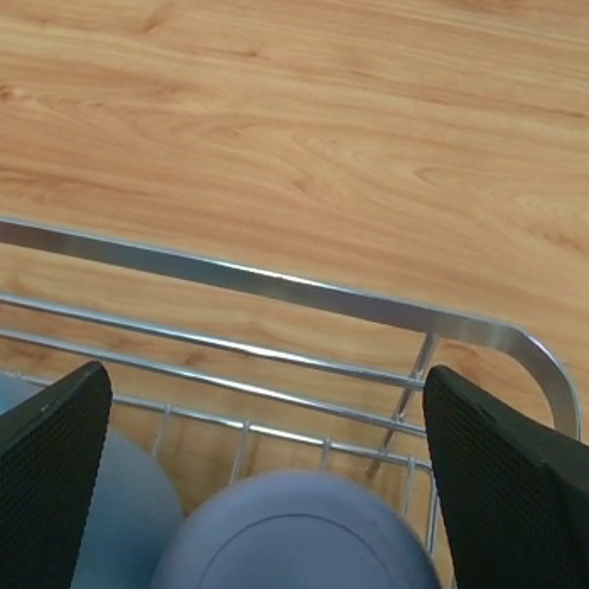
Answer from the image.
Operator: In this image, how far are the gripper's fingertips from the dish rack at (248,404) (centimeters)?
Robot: About 12.2 centimeters from the dish rack at (248,404).
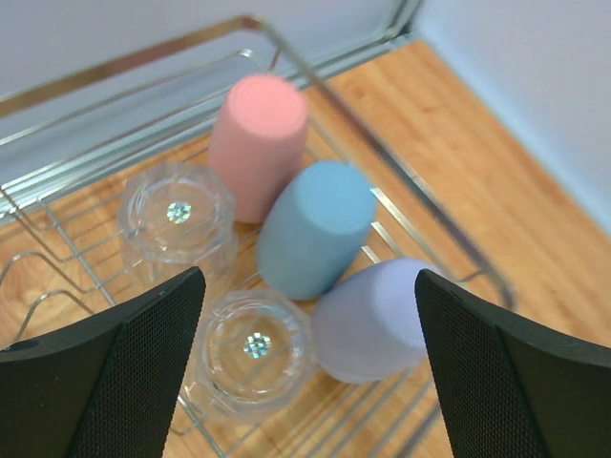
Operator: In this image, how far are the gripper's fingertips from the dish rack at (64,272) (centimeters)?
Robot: About 24.2 centimeters from the dish rack at (64,272).
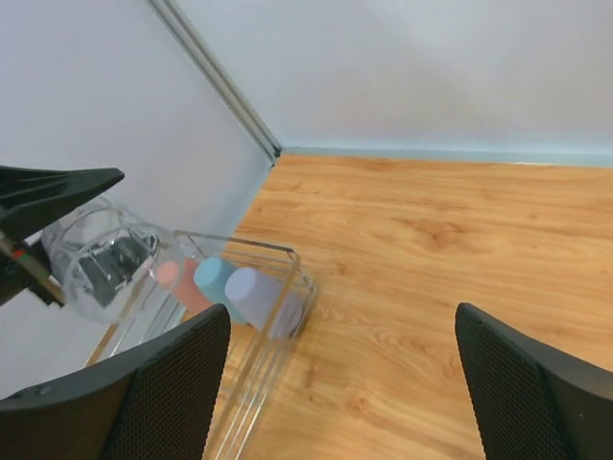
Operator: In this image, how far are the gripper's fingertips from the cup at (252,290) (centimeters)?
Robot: About 44.4 centimeters from the cup at (252,290).
